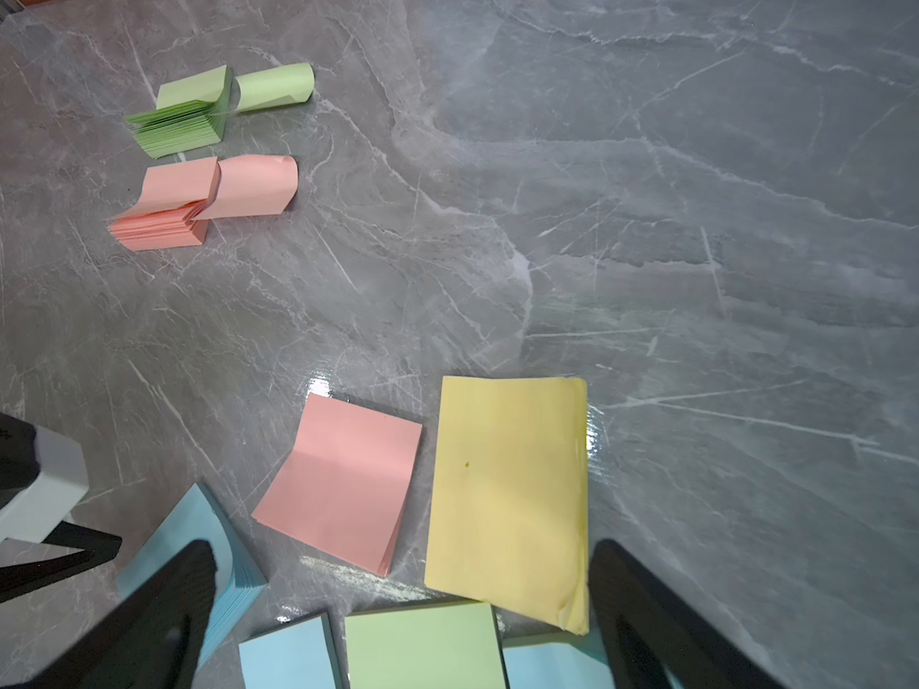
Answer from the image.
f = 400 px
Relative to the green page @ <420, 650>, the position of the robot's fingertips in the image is higher.
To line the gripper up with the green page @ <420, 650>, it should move 0.3 in right and 5.1 in down.
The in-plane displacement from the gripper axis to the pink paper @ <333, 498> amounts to 1.6 in left and 3.5 in down.
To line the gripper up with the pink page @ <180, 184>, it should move 7.7 in left and 1.7 in up.
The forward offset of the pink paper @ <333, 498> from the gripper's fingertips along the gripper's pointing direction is 3.8 in.
